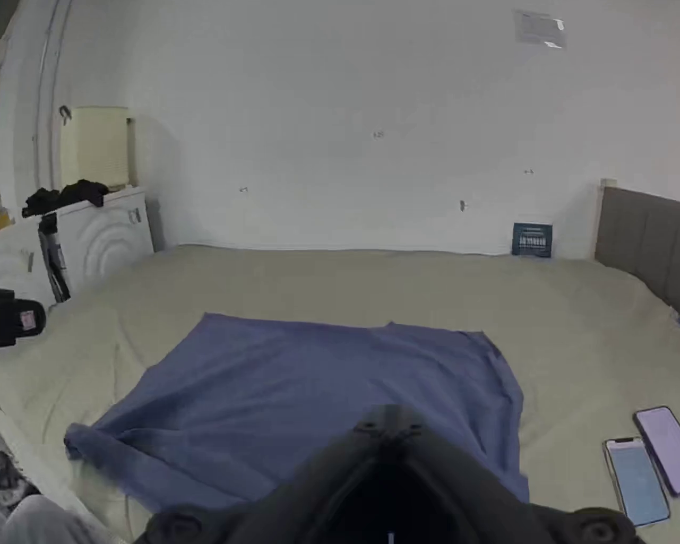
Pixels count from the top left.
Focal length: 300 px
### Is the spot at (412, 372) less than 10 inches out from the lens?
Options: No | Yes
No

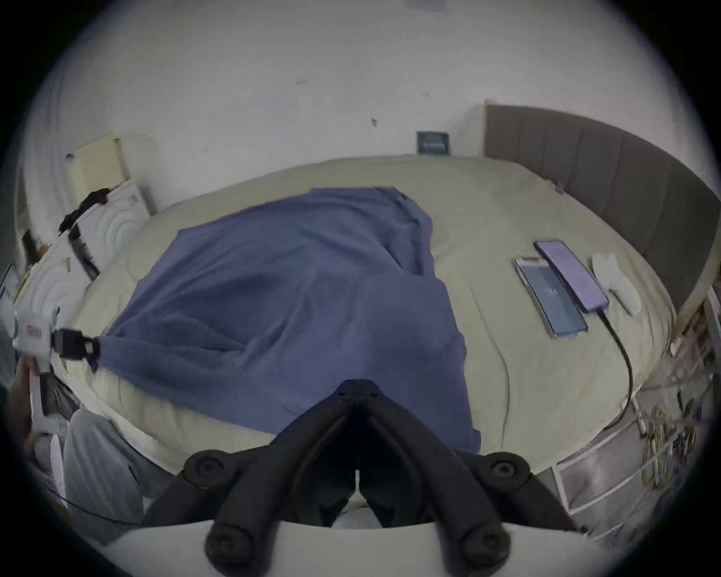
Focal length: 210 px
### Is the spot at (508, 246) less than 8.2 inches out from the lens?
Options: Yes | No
No

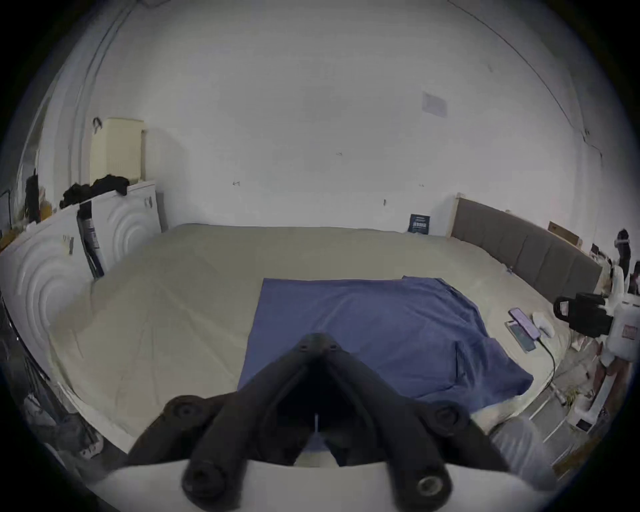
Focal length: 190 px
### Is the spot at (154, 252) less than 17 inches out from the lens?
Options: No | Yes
No

